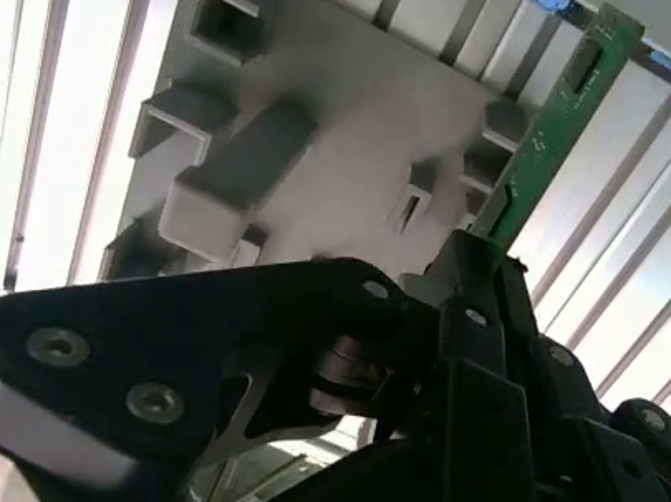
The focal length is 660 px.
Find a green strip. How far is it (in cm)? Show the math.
Location: (610, 42)
Opposite edges: (486, 236), (625, 16)
Apparent size = sqrt((625 - 486)**2 + (236 - 16)**2) = 260 px
Actual size ~ 5.9 cm
Distance = focal length * actual size / apparent size = 660 * 5.9 / 260 = 15.0 cm
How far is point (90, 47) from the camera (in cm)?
35.9
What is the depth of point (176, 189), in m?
0.244
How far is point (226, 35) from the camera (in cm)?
31.9
